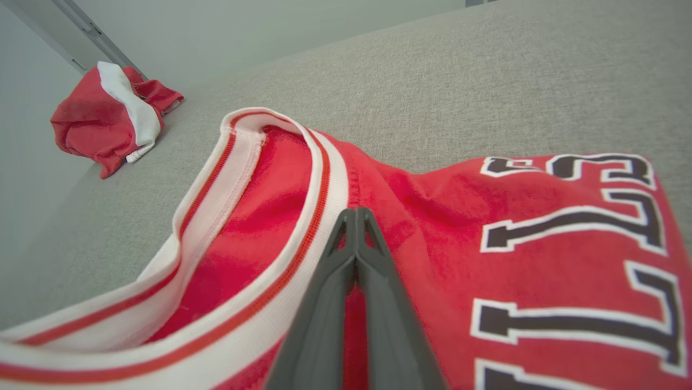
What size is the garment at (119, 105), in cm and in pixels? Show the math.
Real size ≈ 13.7 cm
Opposite edges: (84, 156), (140, 76)
Size in pixels = √((140 − 84)² + (156 − 76)²) = 98 px
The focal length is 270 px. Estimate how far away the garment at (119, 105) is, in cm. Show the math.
Distance from the camera = focal length × real size / size in pixels = 270 × 13.7 / 98 = 37.7 cm
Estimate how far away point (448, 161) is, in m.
0.156
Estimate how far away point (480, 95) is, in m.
0.178
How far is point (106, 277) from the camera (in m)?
0.222
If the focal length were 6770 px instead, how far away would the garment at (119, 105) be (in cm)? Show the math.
Distance from the camera = focal length × real size / size in pixels = 6770 × 13.7 / 98 = 946.4 cm
